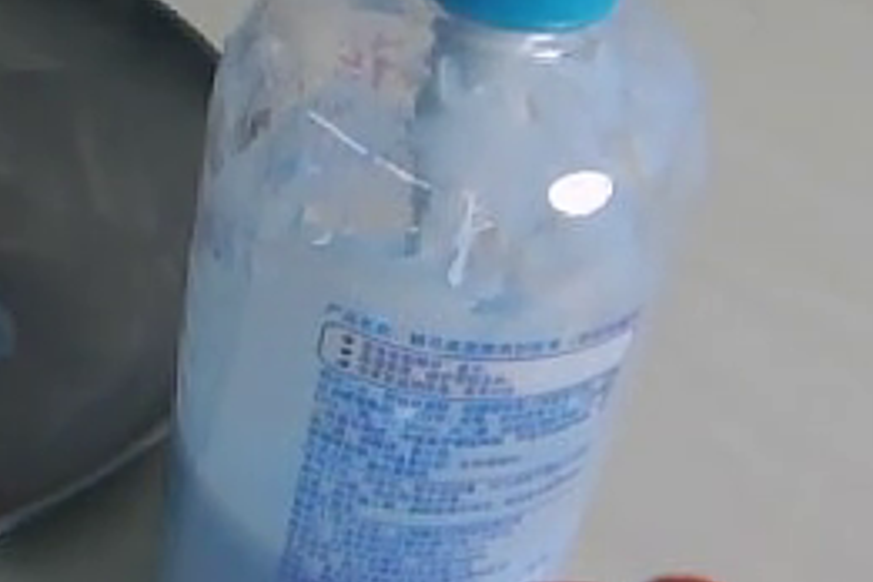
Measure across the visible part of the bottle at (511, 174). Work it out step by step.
Actual size ≈ 8.0 cm
Opposite edges: (217, 71), (675, 232)
Size in the image = √((675 − 217)² + (232 − 71)²) = 485 px
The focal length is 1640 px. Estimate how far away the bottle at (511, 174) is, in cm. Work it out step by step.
Depth = focal length × actual size ÷ size in the image = 1640 × 8.0 ÷ 485 = 27.1 cm
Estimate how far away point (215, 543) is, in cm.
31.5
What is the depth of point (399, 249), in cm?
25.4
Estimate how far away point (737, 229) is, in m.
0.534
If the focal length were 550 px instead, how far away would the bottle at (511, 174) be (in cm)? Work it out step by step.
Depth = focal length × actual size ÷ size in the image = 550 × 8.0 ÷ 485 = 9.1 cm
